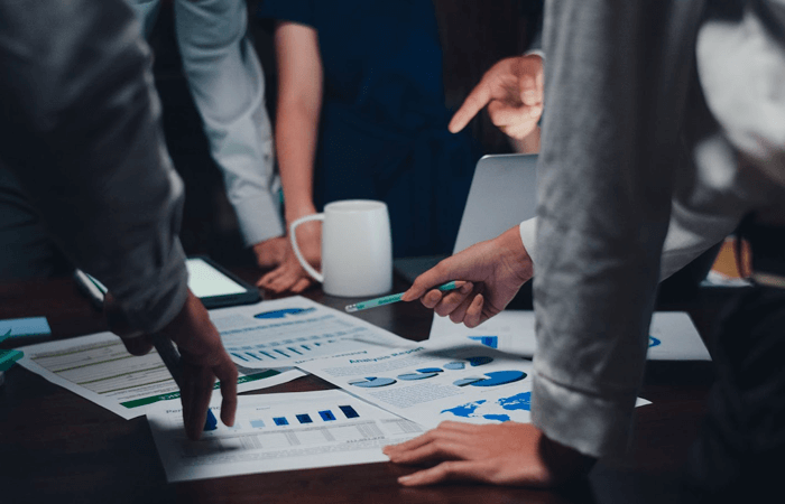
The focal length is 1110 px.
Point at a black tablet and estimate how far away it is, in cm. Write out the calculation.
Pixel: (200, 285)
Opposite edges: (76, 282), (258, 289)
Size in the image = √((258 - 76)² + (289 - 282)²) = 182 px
Actual size ≈ 21.6 cm
Distance from the camera = focal length · actual size / size in the image = 1110 · 21.6 / 182 = 131.7 cm
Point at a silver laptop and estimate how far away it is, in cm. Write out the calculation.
Pixel: (488, 206)
Opposite edges: (408, 280), (536, 160)
Size in the image = √((536 - 408)² + (280 - 160)²) = 175 px
Actual size ≈ 18.8 cm
Distance from the camera = focal length · actual size / size in the image = 1110 · 18.8 / 175 = 119.2 cm
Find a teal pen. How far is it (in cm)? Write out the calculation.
Pixel: (390, 299)
Opposite edges: (345, 309), (456, 286)
Size in the image = √((456 - 345)² + (309 - 286)²) = 113 px
Actual size ≈ 11.9 cm
Distance from the camera = focal length · actual size / size in the image = 1110 · 11.9 / 113 = 116.9 cm
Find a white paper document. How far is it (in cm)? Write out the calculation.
Pixel: (122, 373)
Opposite edges: (19, 362), (302, 375)
Size in the image = √((302 - 19)² + (375 - 362)²) = 283 px
Actual size ≈ 27.0 cm
Distance from the camera = focal length · actual size / size in the image = 1110 · 27.0 / 283 = 105.9 cm
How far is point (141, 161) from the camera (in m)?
0.781
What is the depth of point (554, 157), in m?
0.807
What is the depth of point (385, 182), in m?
1.673
